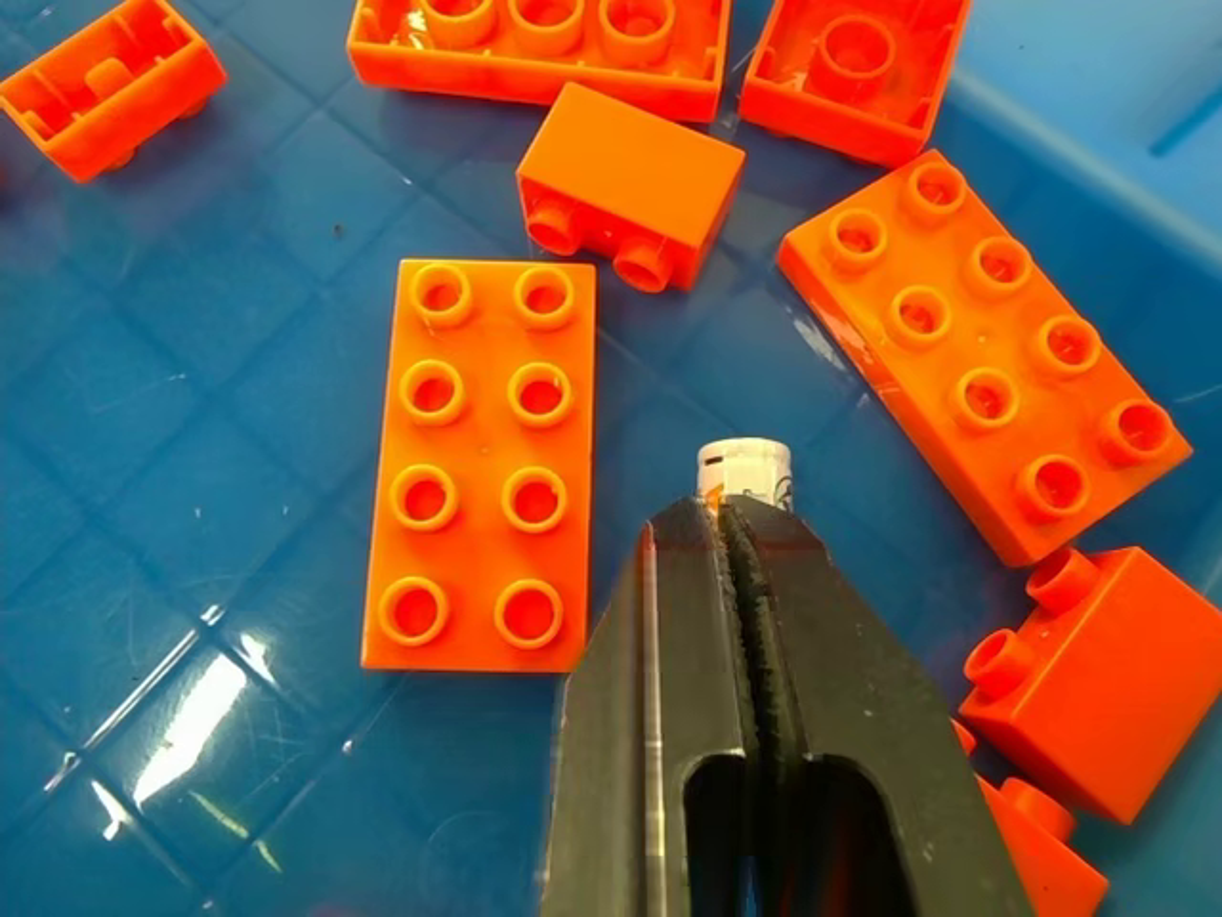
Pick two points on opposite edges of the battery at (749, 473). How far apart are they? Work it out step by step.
True size ~ 1.4 cm
Endpoints: (697, 473), (791, 473)
Apparent size = 791 - 697 = 94 px
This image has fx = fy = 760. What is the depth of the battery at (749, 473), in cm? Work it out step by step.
Distance = focal length * true size / apparent size = 760 * 1.4 / 94 = 11.3 cm
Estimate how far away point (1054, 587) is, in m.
0.104
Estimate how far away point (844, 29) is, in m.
0.127
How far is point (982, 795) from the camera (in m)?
0.055
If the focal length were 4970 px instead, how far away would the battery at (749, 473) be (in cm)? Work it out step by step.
Distance = focal length * true size / apparent size = 4970 * 1.4 / 94 = 74.0 cm
